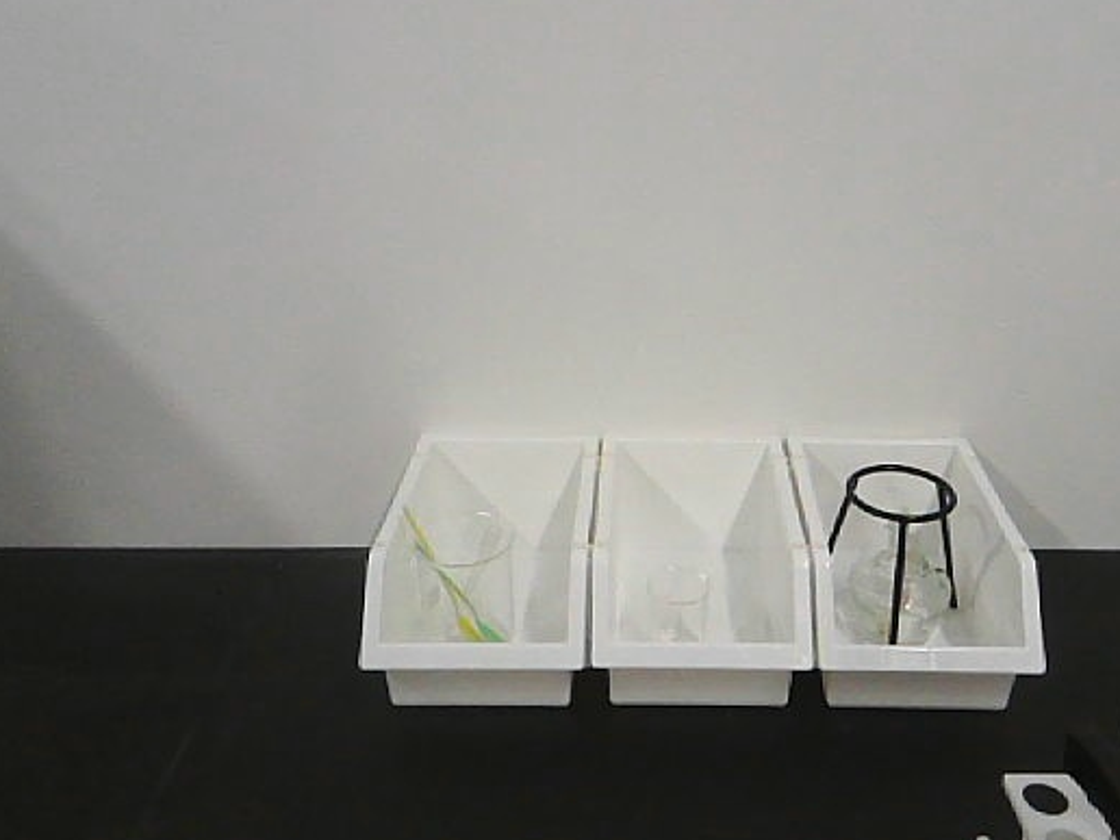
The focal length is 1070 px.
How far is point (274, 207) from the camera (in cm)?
84.7
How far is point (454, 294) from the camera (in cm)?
86.7
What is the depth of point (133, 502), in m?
0.955
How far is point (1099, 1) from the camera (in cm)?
77.9
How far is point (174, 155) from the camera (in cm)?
83.3
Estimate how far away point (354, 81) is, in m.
0.804
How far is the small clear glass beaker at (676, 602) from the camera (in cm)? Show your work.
Actual span ≈ 5.4 cm
Edge pixels: (645, 602), (708, 602)
Span in pixels = 708 - 645 = 63 px
Depth = focal length * actual span / span in pixels = 1070 * 5.4 / 63 = 91.7 cm
